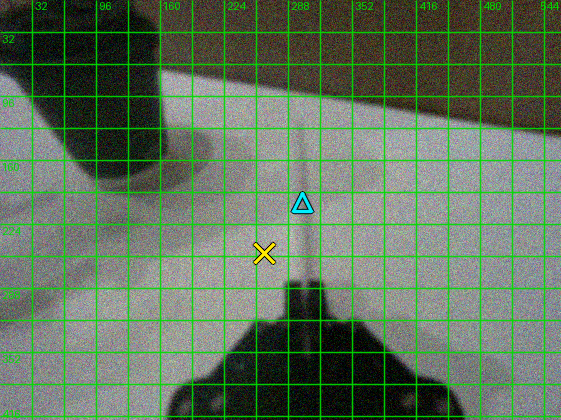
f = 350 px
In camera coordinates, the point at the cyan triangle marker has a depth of 23 cm.
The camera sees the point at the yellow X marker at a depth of 20 cm.
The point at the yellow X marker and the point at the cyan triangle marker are 5 cm apart.
